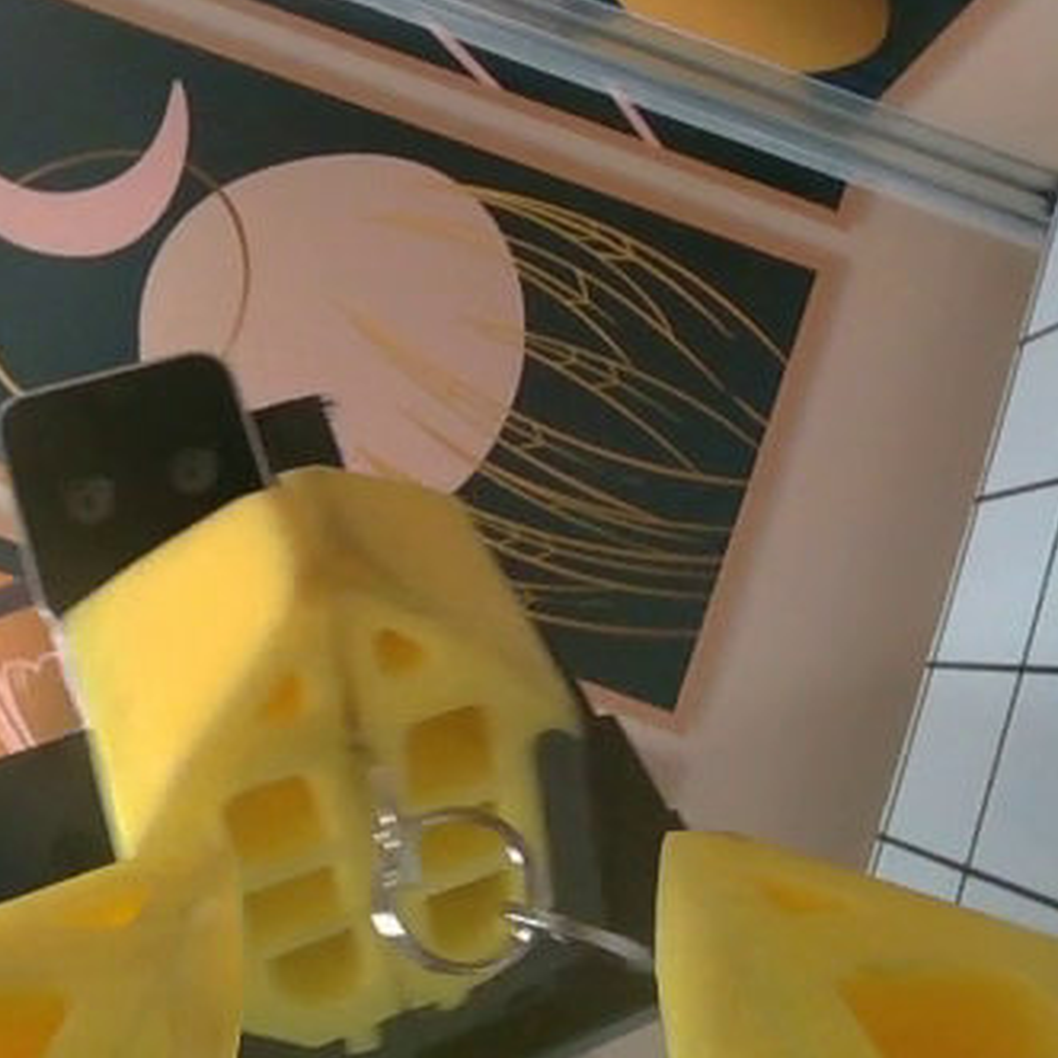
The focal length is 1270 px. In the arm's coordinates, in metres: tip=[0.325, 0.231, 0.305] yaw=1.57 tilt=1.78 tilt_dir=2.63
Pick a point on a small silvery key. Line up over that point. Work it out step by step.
Small silvery key: at (458, 861)
Where the gripper would land: right of the image
Error right in the image ≈ -0.007 m
Error up in the image ≈ 0.044 m
Image right, in the arm's axes = (cos(yaw), sin(yaw)) = (cos(1.57), sin(1.57)) = (0.001, 1.000)
Image up, in the arm's axes = (-sin(yaw), cos(yaw)) = (-1.000, 0.001)
Move = error right · image right + error up · image up = -0.007 · (0.001, 1.000) + 0.044 · (-1.000, 0.001) = (-0.044, -0.007) m
New position = tip + move = (0.325, 0.231) + (-0.044, -0.007) = (0.281, 0.224) m
Distance to move = √((-0.044)² + (-0.007)²) = 0.045 m
Lined up before the move (within 0.02 m)? 0.045 ≥ 0.02, so no
